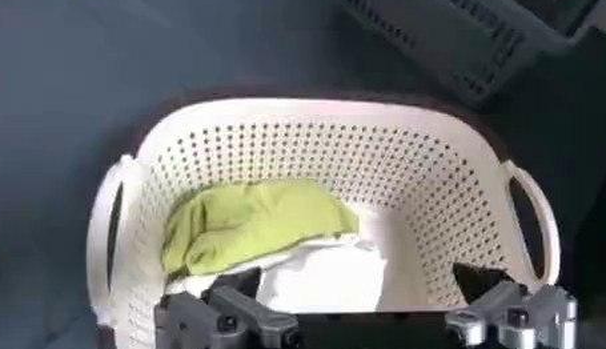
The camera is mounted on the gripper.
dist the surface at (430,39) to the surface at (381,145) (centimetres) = 36.7
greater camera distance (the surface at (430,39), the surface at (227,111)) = surface at (430,39)
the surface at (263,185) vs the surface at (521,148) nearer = surface at (263,185)
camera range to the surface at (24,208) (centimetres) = 65.4
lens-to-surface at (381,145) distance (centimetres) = 53.0
